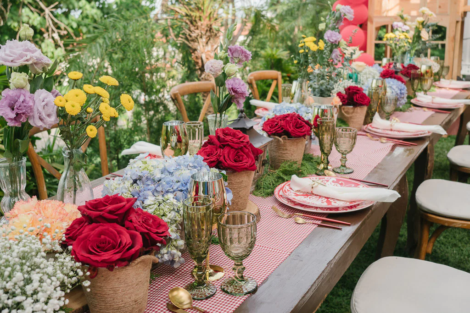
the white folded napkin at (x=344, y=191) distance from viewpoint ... 5.6 ft
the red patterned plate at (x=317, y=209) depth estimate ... 5.5 ft
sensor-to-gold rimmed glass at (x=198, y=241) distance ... 4.3 ft
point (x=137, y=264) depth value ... 4.0 ft
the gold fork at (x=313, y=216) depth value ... 5.4 ft
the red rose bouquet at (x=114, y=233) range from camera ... 3.9 ft
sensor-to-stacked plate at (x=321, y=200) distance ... 5.6 ft
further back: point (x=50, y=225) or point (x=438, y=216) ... point (x=438, y=216)
